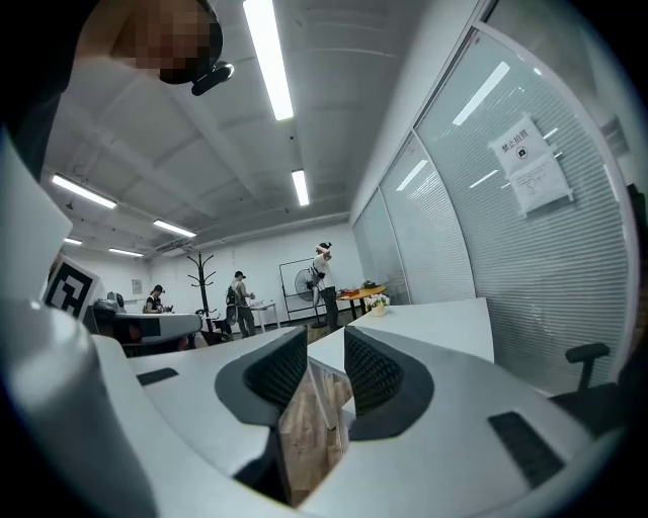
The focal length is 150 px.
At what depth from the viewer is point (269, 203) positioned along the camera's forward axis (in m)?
4.688

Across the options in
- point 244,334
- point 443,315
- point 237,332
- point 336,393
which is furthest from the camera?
point 237,332

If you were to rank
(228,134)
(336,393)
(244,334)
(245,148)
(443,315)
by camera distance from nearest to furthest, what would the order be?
(443,315)
(336,393)
(228,134)
(245,148)
(244,334)

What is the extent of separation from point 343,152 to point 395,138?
6.046ft

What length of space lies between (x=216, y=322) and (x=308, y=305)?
3020mm

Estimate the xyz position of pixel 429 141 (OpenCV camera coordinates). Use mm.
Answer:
(956, -1042, 1042)

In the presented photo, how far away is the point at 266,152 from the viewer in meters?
2.758

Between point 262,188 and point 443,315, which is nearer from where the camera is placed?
point 443,315

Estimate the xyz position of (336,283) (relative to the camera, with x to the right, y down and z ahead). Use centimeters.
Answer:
(35.6, 85.7, 455.0)

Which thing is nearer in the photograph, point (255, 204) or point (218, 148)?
point (218, 148)

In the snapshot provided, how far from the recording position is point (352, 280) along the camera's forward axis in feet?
14.921

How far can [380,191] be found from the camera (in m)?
2.290

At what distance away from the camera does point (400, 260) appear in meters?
2.204

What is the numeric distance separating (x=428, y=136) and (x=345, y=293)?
268.1 cm

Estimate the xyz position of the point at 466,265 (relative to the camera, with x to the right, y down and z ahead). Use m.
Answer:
(1.203, 0.088, 1.033)

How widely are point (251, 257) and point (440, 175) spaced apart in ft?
16.743

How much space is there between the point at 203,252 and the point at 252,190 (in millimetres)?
3223

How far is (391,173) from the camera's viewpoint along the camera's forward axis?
185.5 cm

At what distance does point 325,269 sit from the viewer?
3.032 metres

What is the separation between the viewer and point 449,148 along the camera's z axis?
883 mm

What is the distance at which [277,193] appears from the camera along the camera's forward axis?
4346mm

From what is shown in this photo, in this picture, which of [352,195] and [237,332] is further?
[237,332]

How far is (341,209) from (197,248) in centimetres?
512.0
